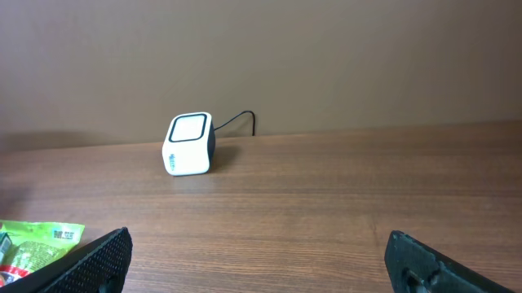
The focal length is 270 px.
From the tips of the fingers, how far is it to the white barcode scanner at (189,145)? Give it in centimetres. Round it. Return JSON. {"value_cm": 42}
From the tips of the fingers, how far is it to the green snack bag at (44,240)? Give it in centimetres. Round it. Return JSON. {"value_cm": 41}
